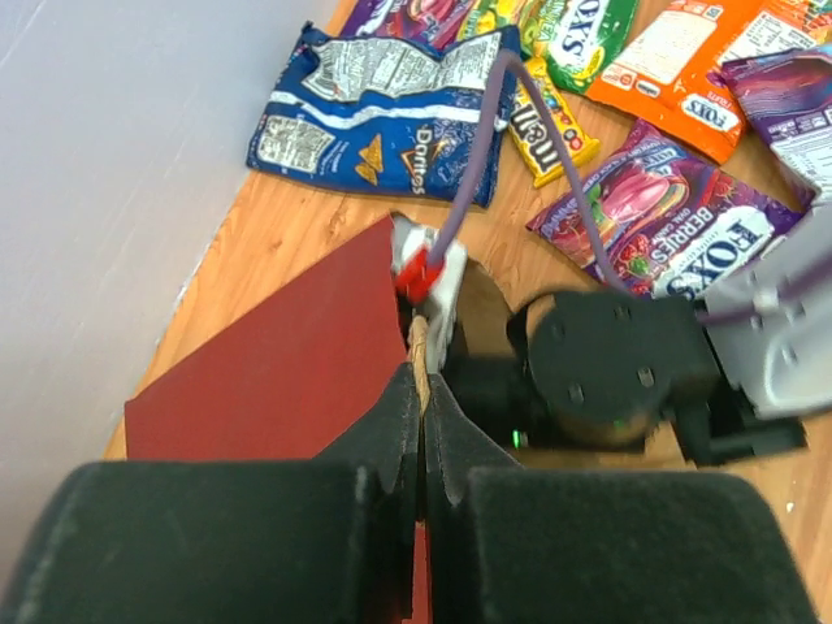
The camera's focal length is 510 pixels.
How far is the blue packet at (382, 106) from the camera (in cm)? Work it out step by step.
True size ~ 15.9 cm
Edges: (375, 192), (389, 38)
Size in pixels = sqrt((389 - 375)**2 + (192 - 38)**2) = 155 px
Depth = focal length * true size / size in pixels = 510 * 15.9 / 155 = 52.3 cm
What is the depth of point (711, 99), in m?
0.407
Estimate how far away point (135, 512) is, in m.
0.033
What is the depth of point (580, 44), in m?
0.467
